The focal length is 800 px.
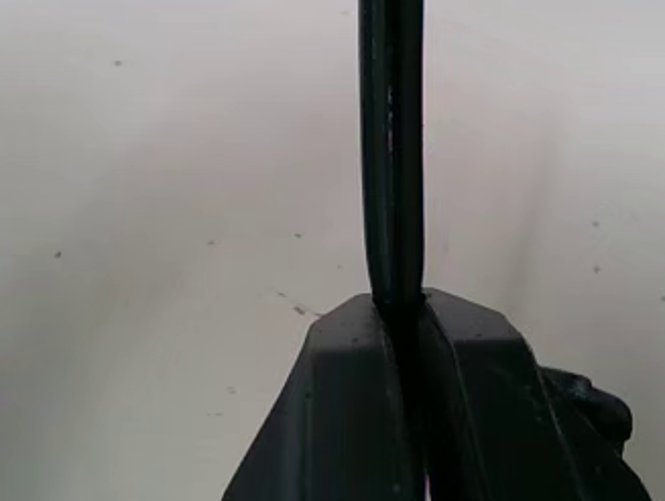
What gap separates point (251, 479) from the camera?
0.070 metres

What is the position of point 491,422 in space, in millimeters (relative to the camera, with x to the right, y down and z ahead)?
(14, 15, 68)

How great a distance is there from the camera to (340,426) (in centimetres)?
6.7

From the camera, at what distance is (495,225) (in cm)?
32.8

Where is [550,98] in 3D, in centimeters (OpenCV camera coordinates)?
(11.2, -7.8, 41.0)

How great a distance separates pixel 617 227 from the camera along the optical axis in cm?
34.0

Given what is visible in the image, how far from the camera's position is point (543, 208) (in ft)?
1.122

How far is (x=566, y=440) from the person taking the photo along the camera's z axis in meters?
0.069

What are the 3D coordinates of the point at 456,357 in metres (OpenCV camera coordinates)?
(0.012, 0.010, 0.076)

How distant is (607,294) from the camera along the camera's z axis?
0.307 m

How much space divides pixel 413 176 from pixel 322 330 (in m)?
0.021

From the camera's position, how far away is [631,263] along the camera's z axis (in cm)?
32.4

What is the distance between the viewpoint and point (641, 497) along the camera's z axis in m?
0.066
